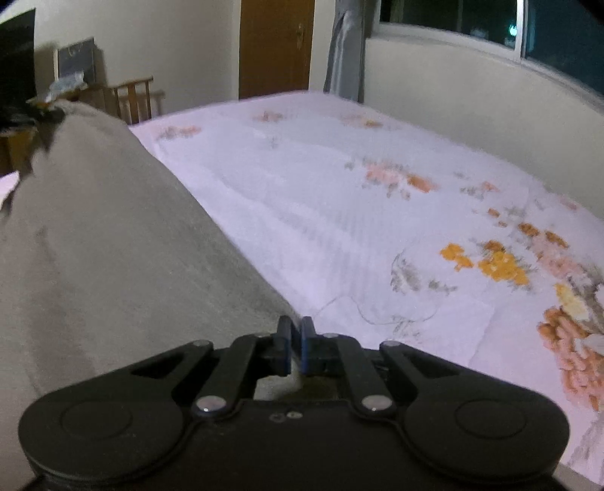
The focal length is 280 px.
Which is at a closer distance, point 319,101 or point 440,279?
point 440,279

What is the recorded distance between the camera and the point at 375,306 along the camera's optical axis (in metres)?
0.203

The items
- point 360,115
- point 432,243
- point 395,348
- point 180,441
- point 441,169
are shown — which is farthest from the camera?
point 360,115

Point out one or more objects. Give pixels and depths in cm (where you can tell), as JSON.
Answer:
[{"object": "bed", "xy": [340, 227], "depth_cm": 28.2}, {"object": "pants", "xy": [94, 246]}, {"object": "brown door", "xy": [276, 45], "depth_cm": 158.0}]

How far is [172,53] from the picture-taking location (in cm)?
151.2

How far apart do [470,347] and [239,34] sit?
254.1 centimetres

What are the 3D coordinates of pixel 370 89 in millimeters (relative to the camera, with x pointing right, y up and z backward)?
(398, 937, -1312)

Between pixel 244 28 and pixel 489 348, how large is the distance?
98.82 inches

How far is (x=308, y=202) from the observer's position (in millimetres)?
317

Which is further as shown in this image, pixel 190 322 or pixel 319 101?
pixel 319 101

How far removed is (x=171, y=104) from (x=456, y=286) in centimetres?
226.9

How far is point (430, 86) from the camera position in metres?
1.081

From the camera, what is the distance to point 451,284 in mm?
225

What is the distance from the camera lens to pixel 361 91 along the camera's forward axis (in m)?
1.352

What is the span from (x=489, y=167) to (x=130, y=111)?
6.899ft

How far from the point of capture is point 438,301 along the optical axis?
0.686 ft

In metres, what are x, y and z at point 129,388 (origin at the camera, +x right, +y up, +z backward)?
(-0.042, -0.032, -0.055)

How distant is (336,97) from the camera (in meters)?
1.065
